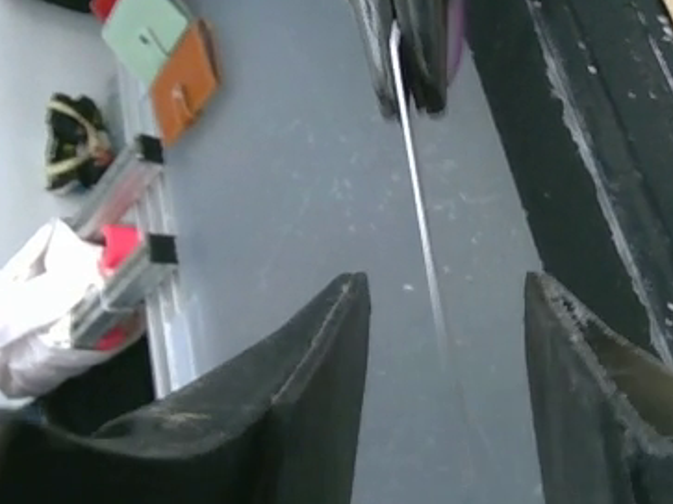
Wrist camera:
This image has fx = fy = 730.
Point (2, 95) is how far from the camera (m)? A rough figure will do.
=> 2.56 meters
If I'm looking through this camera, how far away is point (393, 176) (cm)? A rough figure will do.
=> 46 centimeters
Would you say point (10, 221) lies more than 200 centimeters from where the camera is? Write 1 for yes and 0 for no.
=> 1
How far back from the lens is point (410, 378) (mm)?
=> 441 millimeters
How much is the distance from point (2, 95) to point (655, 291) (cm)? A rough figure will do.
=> 262 centimeters
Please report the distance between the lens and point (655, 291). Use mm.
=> 312 millimeters
